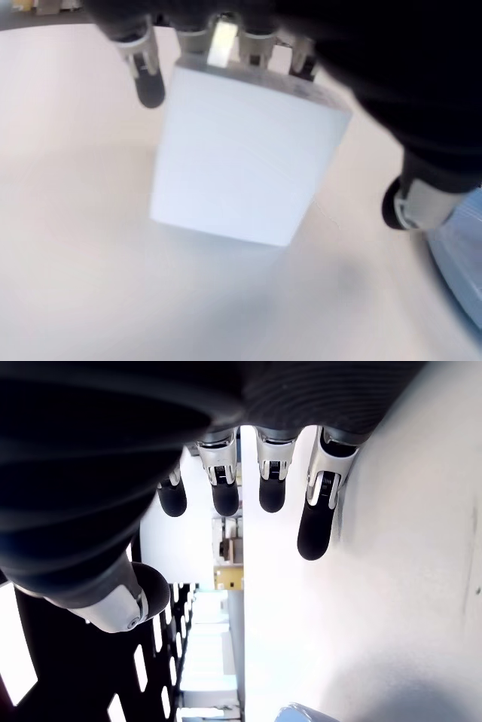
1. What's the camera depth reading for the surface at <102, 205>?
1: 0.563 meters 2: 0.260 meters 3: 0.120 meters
3
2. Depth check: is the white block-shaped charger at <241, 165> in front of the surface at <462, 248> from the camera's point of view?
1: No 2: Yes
2
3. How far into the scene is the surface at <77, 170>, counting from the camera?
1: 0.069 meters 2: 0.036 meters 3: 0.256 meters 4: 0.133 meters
4
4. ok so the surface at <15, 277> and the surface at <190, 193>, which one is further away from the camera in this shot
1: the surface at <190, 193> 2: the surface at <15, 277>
1
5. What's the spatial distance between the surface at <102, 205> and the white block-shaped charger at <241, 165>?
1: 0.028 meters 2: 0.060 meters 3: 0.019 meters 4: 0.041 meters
2
